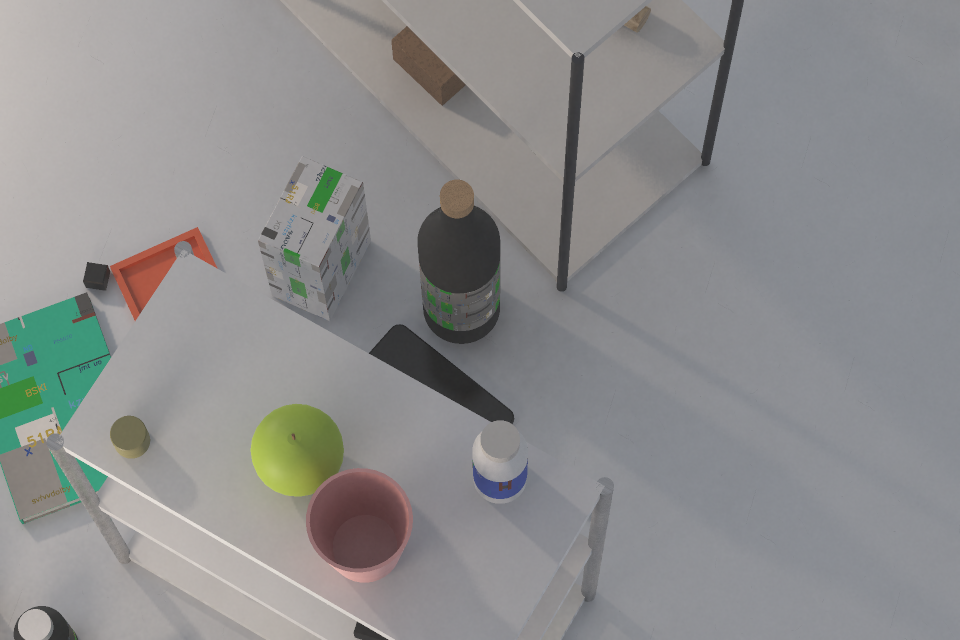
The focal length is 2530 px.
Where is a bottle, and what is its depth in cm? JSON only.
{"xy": [500, 462], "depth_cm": 192.4}
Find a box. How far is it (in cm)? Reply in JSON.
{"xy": [315, 238], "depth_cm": 234.8}
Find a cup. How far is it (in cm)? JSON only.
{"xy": [360, 523], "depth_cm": 200.8}
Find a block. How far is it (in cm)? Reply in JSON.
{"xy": [96, 276], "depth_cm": 248.4}
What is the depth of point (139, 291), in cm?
249.7
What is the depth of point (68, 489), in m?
2.419
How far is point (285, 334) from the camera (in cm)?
206.3
